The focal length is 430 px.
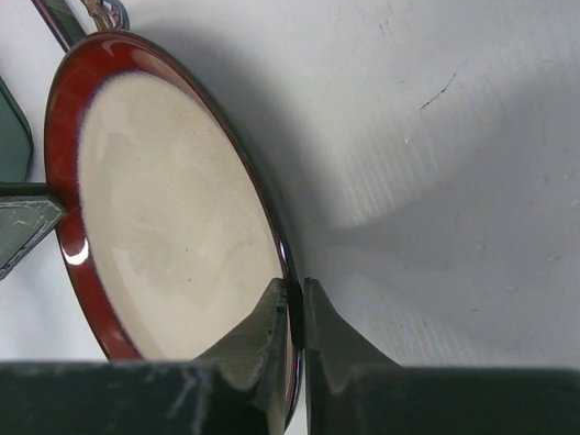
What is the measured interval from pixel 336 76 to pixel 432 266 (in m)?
0.068

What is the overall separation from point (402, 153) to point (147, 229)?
0.475 feet

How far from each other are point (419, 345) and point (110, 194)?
0.593ft

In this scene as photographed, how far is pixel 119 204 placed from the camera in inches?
9.30

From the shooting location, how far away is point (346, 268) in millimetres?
158

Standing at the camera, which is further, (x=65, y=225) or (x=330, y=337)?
(x=65, y=225)

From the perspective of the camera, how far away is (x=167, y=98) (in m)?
0.179

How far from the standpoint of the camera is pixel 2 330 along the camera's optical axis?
594 millimetres

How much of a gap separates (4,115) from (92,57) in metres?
0.178

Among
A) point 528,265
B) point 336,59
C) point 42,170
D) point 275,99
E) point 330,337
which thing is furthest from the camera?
point 42,170

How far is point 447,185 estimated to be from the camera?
0.125 metres

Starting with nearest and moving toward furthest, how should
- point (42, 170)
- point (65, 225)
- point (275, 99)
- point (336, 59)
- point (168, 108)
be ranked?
point (336, 59) < point (275, 99) < point (168, 108) < point (65, 225) < point (42, 170)

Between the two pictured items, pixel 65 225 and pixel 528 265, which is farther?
pixel 65 225

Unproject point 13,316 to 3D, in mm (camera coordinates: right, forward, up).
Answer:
(-342, 528, -123)

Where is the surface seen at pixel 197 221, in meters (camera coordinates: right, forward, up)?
(-0.041, 0.191, -0.002)

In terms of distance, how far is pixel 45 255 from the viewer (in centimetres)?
37.7

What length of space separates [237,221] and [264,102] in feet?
0.154

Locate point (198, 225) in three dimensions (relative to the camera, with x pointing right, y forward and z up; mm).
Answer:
(-41, 192, -4)

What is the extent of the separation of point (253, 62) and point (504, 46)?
0.087m

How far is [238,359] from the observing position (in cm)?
7.8

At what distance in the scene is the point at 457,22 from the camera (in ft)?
0.364

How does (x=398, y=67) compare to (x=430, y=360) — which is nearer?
(x=398, y=67)

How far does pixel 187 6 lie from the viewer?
17.3 centimetres
